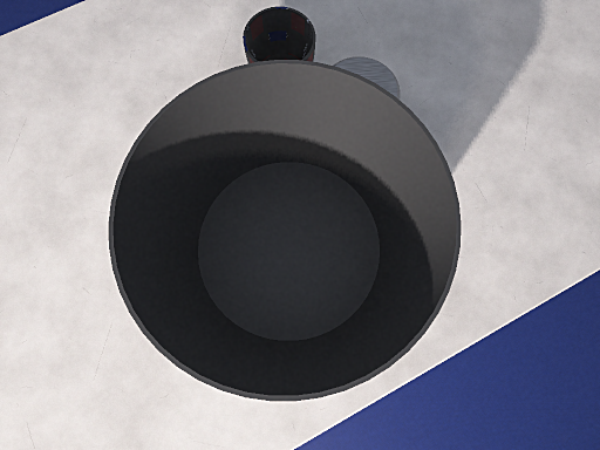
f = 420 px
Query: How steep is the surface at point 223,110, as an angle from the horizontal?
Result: 76°
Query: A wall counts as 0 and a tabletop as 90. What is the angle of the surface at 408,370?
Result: 89°
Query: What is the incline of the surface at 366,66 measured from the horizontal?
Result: 1°
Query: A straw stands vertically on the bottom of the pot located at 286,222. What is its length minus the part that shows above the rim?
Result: 0.128 m
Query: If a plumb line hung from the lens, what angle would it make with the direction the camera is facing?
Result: 14°
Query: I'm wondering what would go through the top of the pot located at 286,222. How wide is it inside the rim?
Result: 0.252 m
